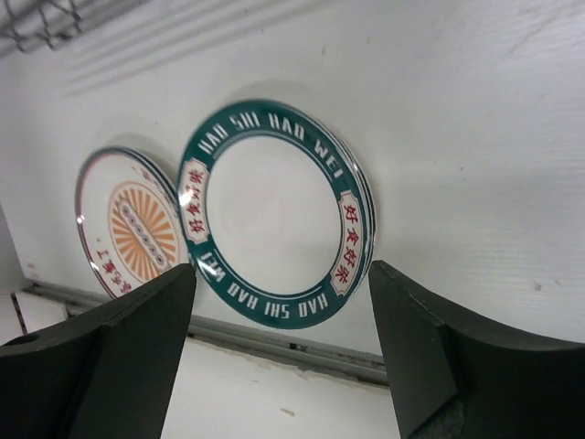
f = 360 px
Operator: What depth would a depth sensor at the camera report for the spot at (245, 186)?
A) 309 millimeters B) 545 millimeters C) 959 millimeters
Robot: A
Operator: Compare the spot at (150, 145) with the spot at (228, 198): which one is closer to the camera?
A) the spot at (150, 145) B) the spot at (228, 198)
Robot: B
Operator: what is the distance from camera to the spot at (459, 172) minus the distance to the spot at (178, 348)
A) 575 millimeters B) 98 millimeters C) 177 millimeters D) 319 millimeters
Robot: B
Operator: How far does the camera sit from the spot at (240, 139)?
A) 290 millimeters B) 176 millimeters
Robot: A
Operator: Please report the distance between the lens and the spot at (202, 164).
A) 312 millimeters B) 544 millimeters C) 948 millimeters D) 179 millimeters
Robot: A
Operator: How much distance lies between the spot at (178, 348) and the spot at (240, 139), point to point?
A) 196 millimeters B) 125 millimeters
Robot: A
